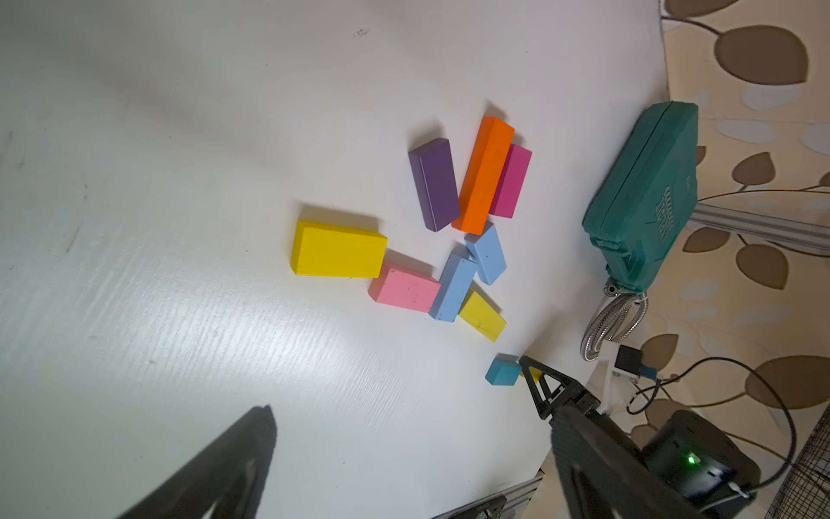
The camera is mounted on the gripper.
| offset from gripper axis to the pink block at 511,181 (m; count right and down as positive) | (0.089, -0.028) |
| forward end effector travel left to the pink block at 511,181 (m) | 0.202 |
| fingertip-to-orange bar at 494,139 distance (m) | 0.208 |
